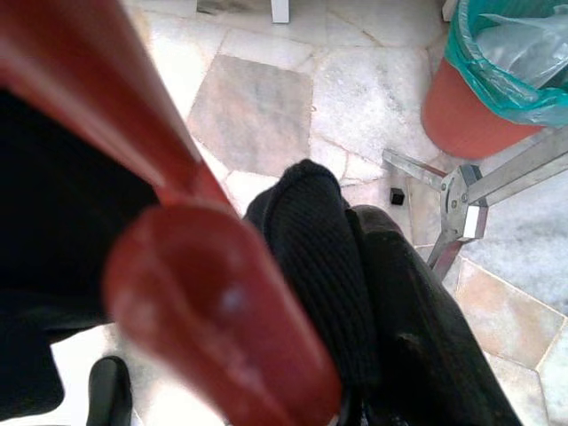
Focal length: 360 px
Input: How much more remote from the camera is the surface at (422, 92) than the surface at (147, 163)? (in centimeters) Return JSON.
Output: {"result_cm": 69.0}
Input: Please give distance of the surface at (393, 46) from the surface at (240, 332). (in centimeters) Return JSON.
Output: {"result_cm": 85.3}
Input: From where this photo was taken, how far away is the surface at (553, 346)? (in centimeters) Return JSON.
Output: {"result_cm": 64.9}
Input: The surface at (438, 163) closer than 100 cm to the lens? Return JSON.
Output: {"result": true}
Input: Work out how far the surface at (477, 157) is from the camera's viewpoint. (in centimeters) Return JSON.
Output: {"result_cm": 70.4}
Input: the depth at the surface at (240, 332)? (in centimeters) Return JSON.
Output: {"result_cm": 6.3}
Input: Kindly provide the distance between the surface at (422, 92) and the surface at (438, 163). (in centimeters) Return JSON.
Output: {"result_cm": 16.0}
